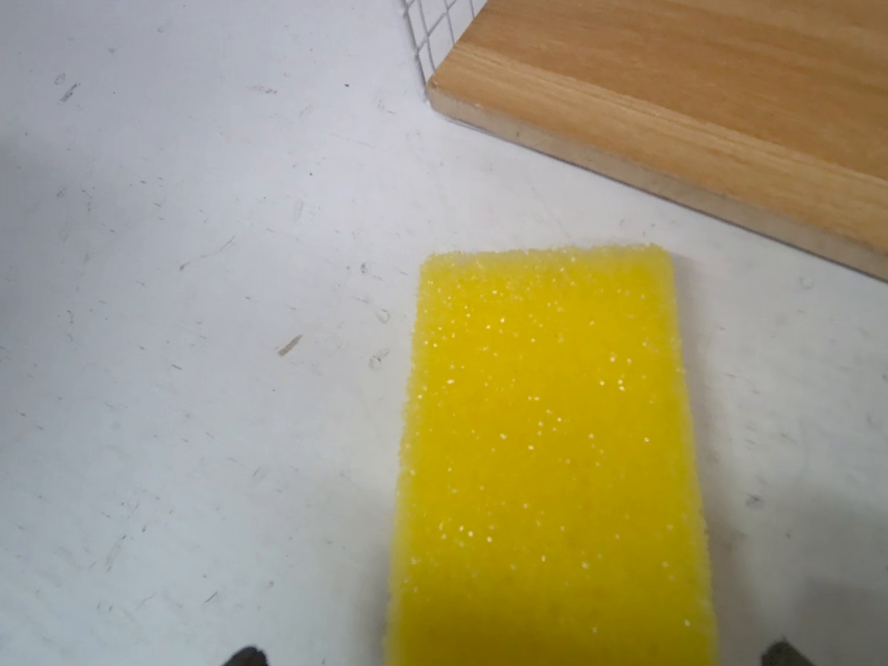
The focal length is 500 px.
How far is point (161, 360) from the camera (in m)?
0.16
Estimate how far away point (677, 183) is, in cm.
14.4
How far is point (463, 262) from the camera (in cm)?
13.7
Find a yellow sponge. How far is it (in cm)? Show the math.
Position in the image: (549, 658)
Opposite edges: (396, 518), (704, 528)
Apparent size = sqrt((704 - 396)^2 + (528 - 518)^2) = 308 px
Actual size ≈ 6.8 cm
Depth = focal length * actual size / apparent size = 500 * 6.8 / 308 = 11.0 cm
